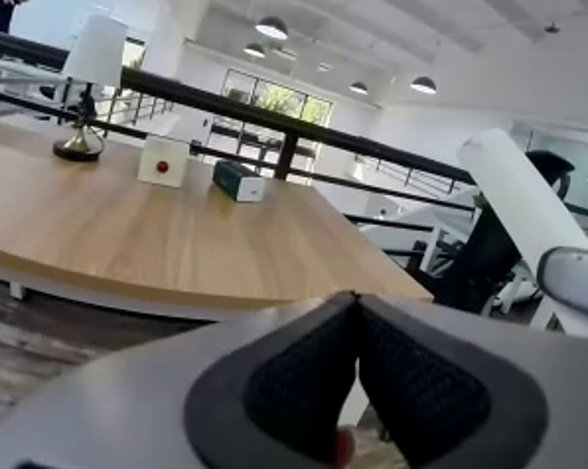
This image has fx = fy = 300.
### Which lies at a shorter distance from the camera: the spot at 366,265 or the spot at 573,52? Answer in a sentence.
Comparing the spot at 366,265 and the spot at 573,52, the smaller distance from the camera belongs to the spot at 366,265.

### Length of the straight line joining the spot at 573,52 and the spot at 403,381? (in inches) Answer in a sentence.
The actual distance between the spot at 573,52 and the spot at 403,381 is close to 226.9 inches.

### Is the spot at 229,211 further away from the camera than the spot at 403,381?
yes

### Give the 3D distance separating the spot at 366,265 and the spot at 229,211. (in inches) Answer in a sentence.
The Euclidean distance from the spot at 366,265 to the spot at 229,211 measures 14.3 inches.

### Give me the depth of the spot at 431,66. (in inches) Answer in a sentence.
In this image, the depth of the spot at 431,66 is roughly 205.6 inches.

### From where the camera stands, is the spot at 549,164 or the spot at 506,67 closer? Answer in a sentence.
Of the spot at 549,164 and the spot at 506,67, nearest the camera position is the spot at 549,164.

